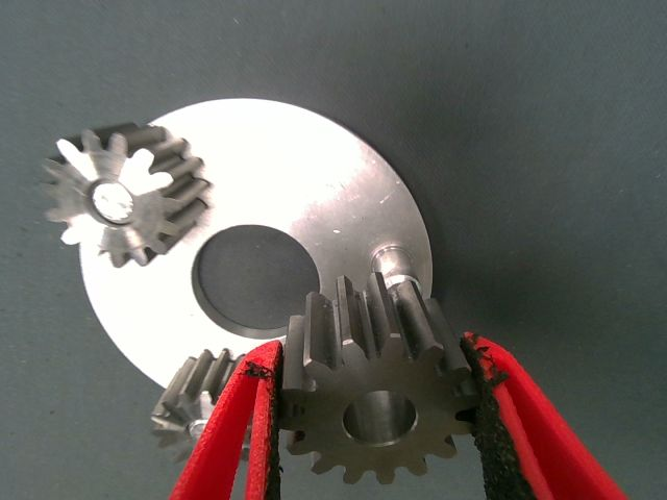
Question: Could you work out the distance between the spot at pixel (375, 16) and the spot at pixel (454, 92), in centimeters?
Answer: 3.7cm

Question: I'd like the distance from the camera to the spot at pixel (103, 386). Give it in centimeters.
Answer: 18.4cm

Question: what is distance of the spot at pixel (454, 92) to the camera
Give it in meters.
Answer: 0.139m

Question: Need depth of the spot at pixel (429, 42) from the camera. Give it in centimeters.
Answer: 13.4cm

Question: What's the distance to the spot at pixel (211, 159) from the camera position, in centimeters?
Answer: 14.0cm

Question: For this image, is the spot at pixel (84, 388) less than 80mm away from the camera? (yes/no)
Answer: no

